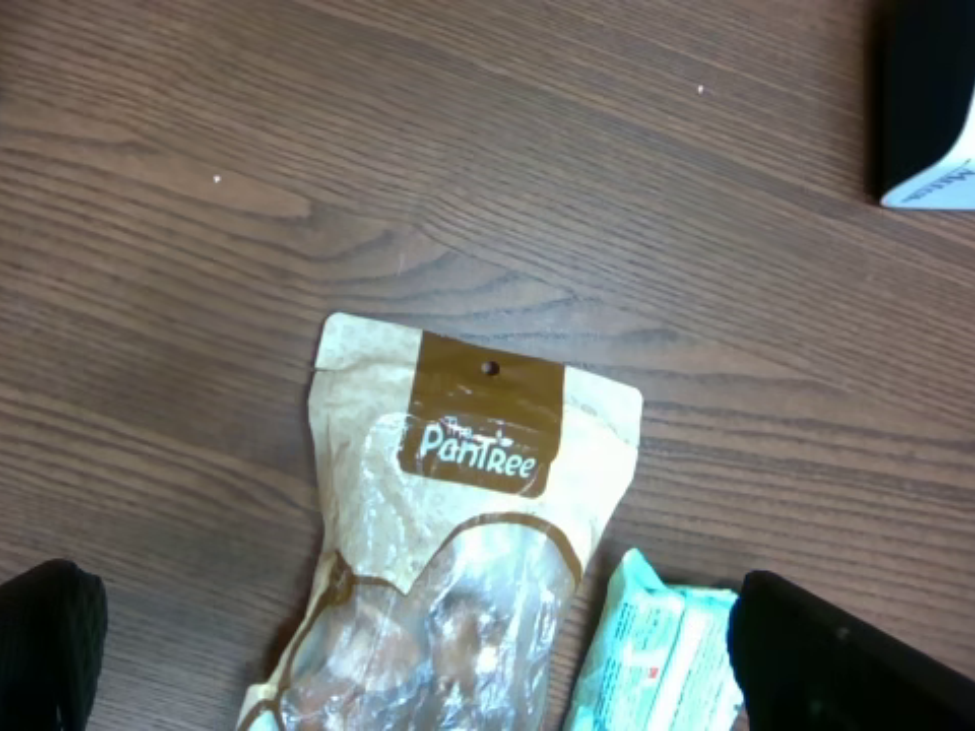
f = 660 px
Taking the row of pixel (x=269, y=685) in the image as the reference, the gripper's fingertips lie above it.
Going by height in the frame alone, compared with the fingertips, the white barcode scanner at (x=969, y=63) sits higher.
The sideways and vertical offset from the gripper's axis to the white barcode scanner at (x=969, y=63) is 24cm to the right and 7cm up.
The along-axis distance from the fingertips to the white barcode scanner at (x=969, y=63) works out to 23cm.
